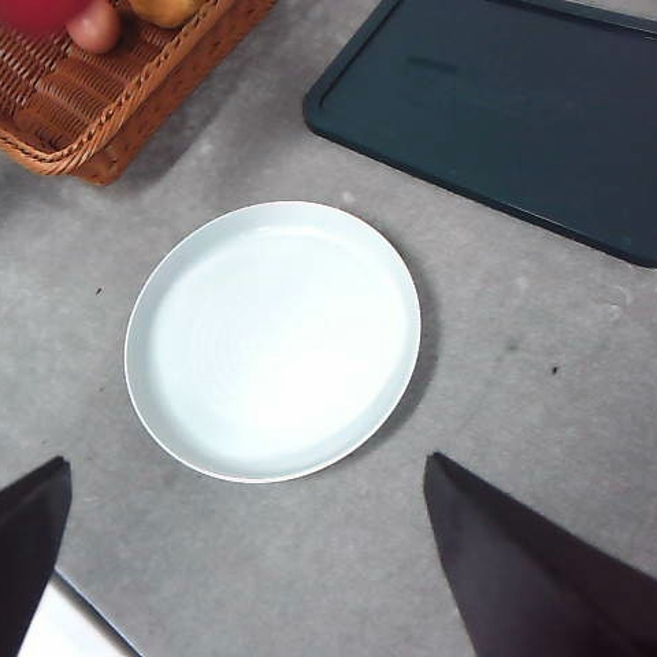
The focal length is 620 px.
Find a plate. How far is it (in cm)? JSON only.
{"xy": [273, 340], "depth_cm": 38.7}
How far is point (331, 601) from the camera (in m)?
0.319
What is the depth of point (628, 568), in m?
0.080
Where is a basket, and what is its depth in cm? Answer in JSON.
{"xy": [93, 75], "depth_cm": 53.3}
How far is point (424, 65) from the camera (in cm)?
43.9
